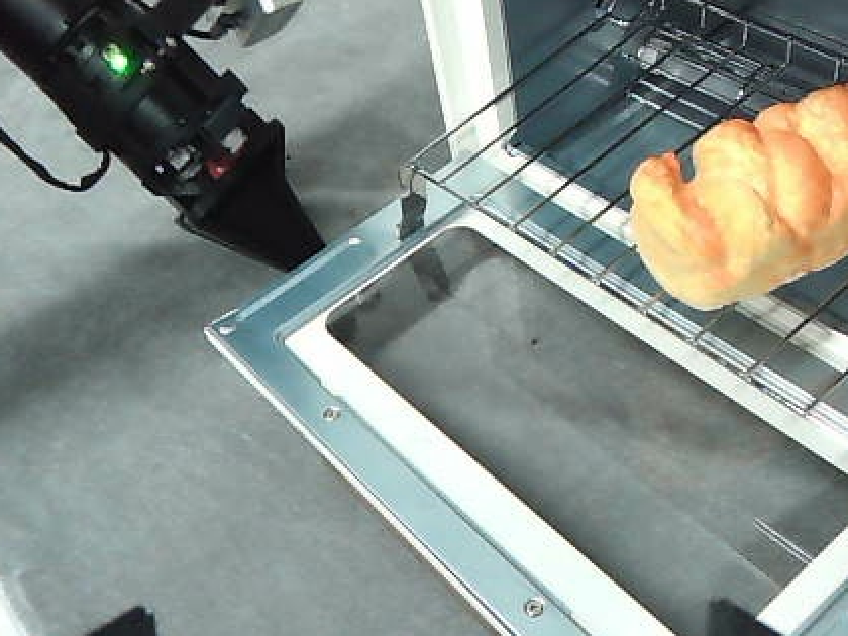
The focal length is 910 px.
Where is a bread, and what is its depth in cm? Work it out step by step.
Pixel: (802, 184)
Edge pixels: (761, 114), (826, 265)
Span in the image = √((826 - 761)² + (265 - 114)²) = 164 px
Actual span ≈ 5.7 cm
Depth = focal length · actual span / span in the image = 910 · 5.7 / 164 = 31.6 cm
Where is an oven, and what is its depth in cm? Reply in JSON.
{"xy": [608, 457], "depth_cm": 39.4}
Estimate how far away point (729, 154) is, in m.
0.309
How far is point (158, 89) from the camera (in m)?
0.389
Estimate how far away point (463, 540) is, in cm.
33.9
